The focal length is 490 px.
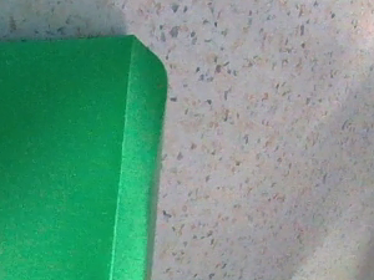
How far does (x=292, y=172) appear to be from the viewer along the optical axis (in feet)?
0.836

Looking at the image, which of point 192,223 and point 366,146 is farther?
point 366,146

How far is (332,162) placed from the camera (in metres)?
0.298

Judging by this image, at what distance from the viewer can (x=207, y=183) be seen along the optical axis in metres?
0.191

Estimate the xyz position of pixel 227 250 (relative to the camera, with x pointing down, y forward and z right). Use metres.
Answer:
(0.052, 0.225, 0.019)

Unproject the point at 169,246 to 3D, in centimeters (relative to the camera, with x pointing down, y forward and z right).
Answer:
(4.1, 18.3, -0.7)

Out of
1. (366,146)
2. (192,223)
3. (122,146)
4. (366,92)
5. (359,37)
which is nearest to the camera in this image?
(122,146)

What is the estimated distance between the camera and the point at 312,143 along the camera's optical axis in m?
0.264

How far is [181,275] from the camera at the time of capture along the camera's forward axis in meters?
0.198

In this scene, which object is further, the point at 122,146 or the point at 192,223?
the point at 192,223

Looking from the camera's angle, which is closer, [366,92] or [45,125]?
[45,125]

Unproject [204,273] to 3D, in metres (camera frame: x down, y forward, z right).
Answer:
(0.060, 0.214, 0.008)

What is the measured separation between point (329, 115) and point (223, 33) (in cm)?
12.2

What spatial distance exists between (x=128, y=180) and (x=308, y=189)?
17.1 centimetres

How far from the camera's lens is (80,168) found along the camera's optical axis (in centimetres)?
12.0

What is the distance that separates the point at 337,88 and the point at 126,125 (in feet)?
0.553

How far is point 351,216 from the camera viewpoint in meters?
0.380

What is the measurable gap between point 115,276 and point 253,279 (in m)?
0.138

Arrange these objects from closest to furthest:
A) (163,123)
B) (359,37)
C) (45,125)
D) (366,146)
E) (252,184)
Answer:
(45,125)
(163,123)
(252,184)
(359,37)
(366,146)

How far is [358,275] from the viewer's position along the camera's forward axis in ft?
1.530

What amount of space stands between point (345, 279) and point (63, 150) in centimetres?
37.9

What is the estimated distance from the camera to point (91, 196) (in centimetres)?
12.6

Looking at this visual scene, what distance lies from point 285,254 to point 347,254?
0.468 feet
